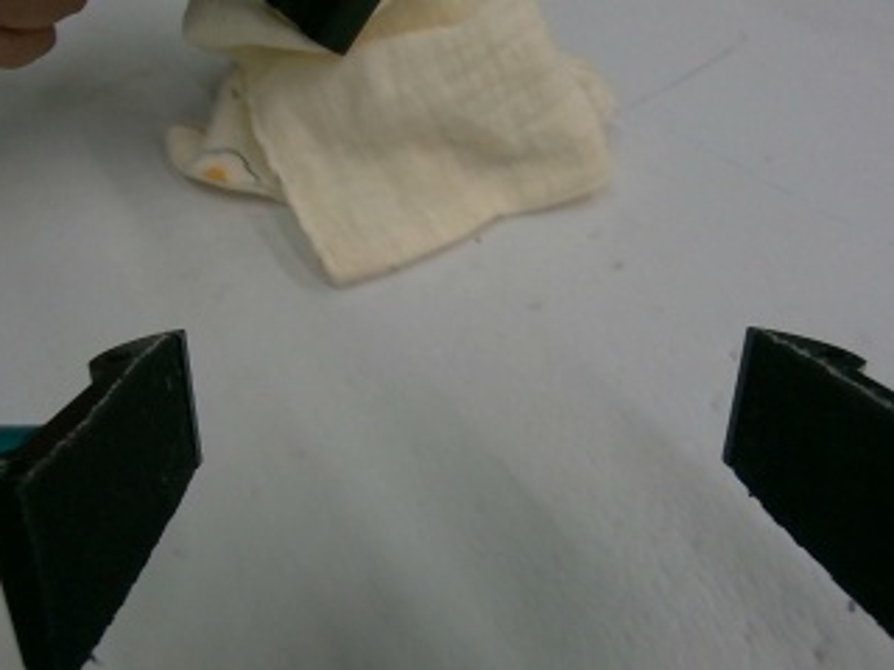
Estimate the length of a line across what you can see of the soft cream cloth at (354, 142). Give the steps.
Real span ~ 15.7 cm
Endpoints: (169, 142), (604, 142)
Span in the image = 604 - 169 = 435 px
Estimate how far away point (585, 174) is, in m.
0.207
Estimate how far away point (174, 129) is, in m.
0.231
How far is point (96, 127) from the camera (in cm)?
24.2
